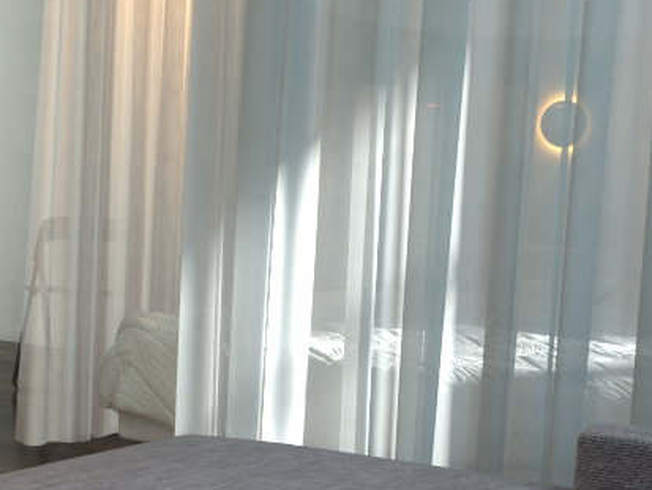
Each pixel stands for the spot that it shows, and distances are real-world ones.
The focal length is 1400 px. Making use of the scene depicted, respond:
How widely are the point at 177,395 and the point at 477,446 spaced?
2.54 feet

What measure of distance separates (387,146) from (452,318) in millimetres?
397

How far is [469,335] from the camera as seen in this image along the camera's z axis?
296 cm

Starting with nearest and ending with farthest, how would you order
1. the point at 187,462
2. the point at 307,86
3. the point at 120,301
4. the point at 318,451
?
the point at 187,462 < the point at 318,451 < the point at 307,86 < the point at 120,301

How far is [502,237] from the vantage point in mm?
2917

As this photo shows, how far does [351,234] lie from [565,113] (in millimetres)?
541

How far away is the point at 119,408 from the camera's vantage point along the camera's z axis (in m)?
3.41

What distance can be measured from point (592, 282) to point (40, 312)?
56.9 inches

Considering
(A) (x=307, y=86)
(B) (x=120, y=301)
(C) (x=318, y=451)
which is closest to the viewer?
(C) (x=318, y=451)

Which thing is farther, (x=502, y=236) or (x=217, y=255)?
(x=217, y=255)

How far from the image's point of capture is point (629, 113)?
2789 mm

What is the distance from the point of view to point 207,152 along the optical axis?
3.27 meters

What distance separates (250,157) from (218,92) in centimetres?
17

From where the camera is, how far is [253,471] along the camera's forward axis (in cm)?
249

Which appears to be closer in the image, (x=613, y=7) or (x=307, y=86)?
(x=613, y=7)

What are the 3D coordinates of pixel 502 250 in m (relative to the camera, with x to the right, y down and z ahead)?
(0.36, 0.01, 2.92)

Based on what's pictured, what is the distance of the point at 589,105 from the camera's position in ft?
9.27

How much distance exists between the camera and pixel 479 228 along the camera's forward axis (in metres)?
2.94

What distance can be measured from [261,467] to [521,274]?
718mm

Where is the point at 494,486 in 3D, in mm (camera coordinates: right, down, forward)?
(303, 433, 2513)

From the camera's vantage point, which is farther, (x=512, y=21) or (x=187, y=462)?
(x=512, y=21)

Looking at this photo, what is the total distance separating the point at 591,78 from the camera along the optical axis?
2825 mm

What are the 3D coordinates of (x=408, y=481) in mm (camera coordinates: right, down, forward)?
(147, 424, 2501)
